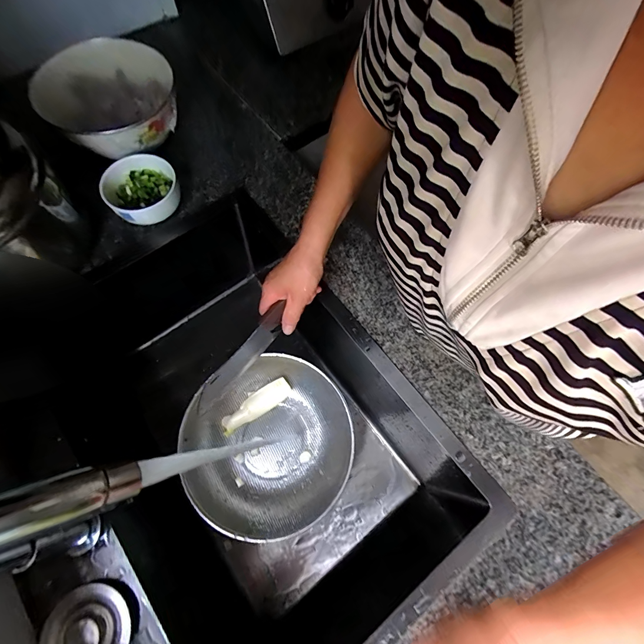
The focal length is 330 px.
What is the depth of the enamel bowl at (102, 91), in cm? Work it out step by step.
Edges: (28, 98), (175, 98)
Physical size ≈ 23.4 cm
Size in the image = 175 − 28 = 147 px
Distance from the camera = focal length × physical size ÷ size in the image = 330 × 23.4 ÷ 147 = 52.5 cm
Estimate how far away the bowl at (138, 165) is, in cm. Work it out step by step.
Edges: (99, 190), (180, 190)
Physical size ≈ 12.3 cm
Size in the image = 180 − 99 = 81 px
Distance from the camera = focal length × physical size ÷ size in the image = 330 × 12.3 ÷ 81 = 50.1 cm
